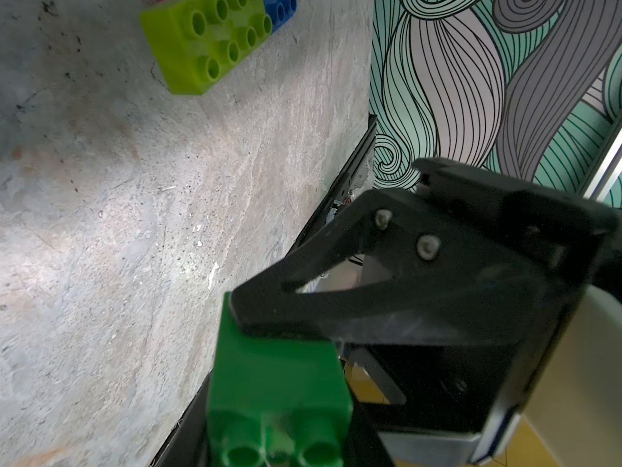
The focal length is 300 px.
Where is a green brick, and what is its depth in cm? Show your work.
Location: (279, 399)
Edges: (210, 382), (352, 406)
Size in pixels = √((352 − 210)² + (406 − 382)²) = 144 px
Actual size ≈ 3.3 cm
Distance from the camera = focal length × actual size / size in pixels = 300 × 3.3 / 144 = 6.9 cm
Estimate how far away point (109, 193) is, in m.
0.160
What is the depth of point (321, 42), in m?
0.350
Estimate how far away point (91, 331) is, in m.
0.167
